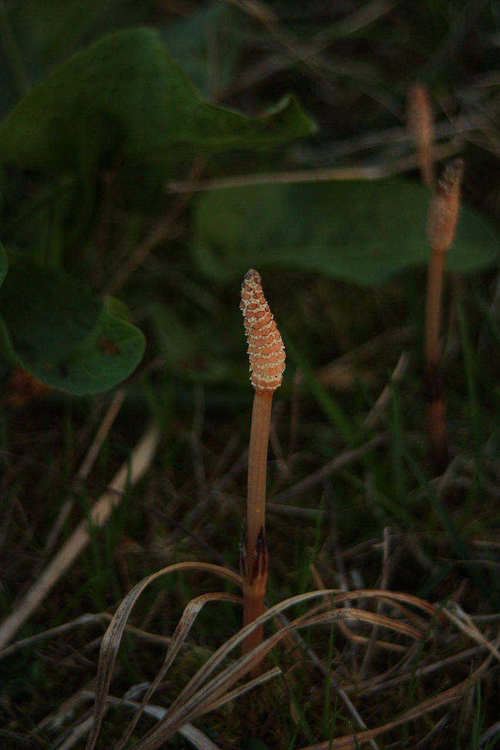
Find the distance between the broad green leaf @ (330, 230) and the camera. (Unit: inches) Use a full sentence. Along the camera's viewing axis, the broad green leaf @ (330, 230) is 14.2 inches out.
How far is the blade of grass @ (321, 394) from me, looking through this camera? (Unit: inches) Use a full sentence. The camera is separated from the blade of grass @ (321, 394) by 11.9 inches.
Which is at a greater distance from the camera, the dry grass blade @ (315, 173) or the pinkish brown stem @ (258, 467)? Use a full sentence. Between the dry grass blade @ (315, 173) and the pinkish brown stem @ (258, 467), the object deeper in the scene is the dry grass blade.
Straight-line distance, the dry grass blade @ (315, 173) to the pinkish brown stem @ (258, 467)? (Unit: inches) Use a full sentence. The distance from the dry grass blade @ (315, 173) to the pinkish brown stem @ (258, 467) is 7.4 inches.
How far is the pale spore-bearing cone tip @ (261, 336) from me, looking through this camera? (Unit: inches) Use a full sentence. The pale spore-bearing cone tip @ (261, 336) lies at roughly 8.3 inches from the camera.
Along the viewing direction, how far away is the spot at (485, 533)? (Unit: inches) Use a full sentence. From the viewpoint of this photo, the spot at (485, 533) is 11.8 inches away.
